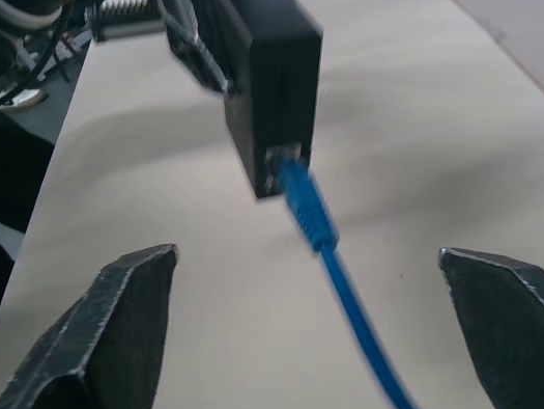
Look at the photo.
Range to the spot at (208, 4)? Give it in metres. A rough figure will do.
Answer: The depth is 0.13 metres.
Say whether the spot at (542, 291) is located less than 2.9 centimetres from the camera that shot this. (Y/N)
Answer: N.
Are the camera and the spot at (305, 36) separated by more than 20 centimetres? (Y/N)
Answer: N.
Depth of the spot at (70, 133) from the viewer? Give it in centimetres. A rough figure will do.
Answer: Depth: 40 centimetres.
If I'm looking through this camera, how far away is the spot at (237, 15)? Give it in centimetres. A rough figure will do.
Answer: Around 12 centimetres.
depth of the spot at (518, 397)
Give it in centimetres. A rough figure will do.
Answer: Its depth is about 7 centimetres.
